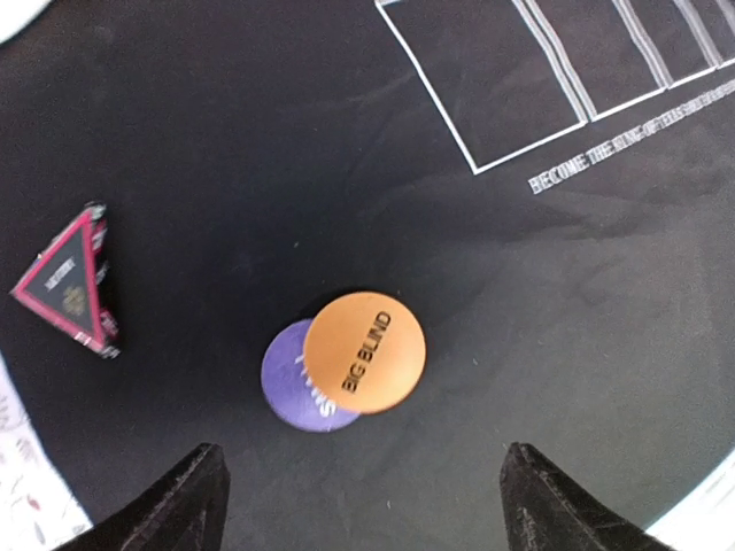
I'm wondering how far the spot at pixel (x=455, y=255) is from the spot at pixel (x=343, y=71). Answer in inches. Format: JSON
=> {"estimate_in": 3.7}
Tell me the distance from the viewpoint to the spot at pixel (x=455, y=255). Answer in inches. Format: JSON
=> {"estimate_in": 6.3}
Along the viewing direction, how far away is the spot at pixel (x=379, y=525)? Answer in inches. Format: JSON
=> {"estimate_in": 6.4}
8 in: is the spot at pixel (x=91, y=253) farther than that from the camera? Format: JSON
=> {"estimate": false}
